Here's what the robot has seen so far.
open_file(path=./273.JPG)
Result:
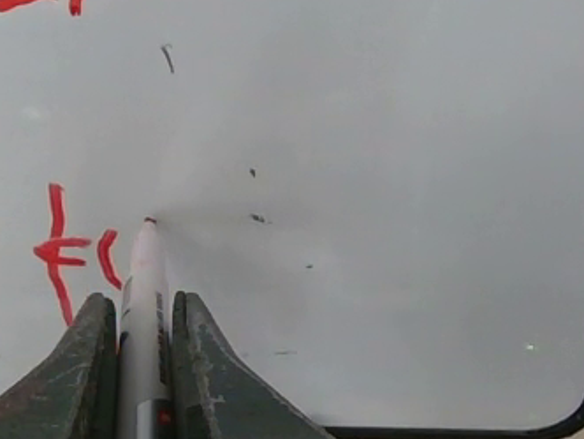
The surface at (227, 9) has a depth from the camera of 17 centimeters.
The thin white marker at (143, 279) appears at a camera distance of 17 centimeters.
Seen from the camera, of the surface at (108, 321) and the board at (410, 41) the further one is the board at (410, 41).
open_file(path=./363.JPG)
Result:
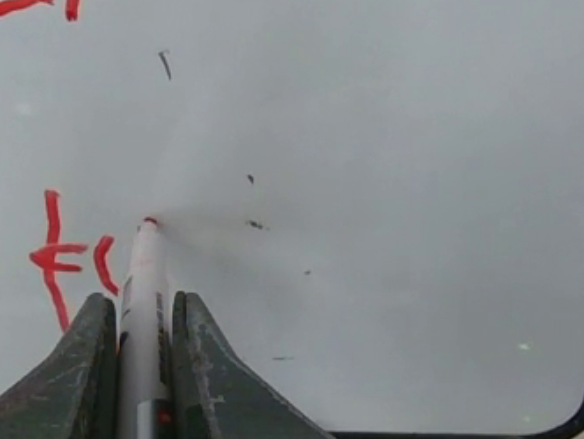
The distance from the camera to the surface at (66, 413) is 8 centimeters.
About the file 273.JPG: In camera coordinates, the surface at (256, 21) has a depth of 17 centimeters.
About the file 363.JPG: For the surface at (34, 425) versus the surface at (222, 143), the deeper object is the surface at (222, 143).
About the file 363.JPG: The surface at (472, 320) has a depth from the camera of 21 centimeters.
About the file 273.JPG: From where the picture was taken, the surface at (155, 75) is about 18 centimeters away.
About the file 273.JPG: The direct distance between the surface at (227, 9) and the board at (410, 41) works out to 4 centimeters.
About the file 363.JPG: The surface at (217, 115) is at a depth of 18 centimeters.
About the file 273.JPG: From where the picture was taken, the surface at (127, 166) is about 19 centimeters away.
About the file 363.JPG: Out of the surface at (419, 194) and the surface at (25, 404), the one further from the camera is the surface at (419, 194).
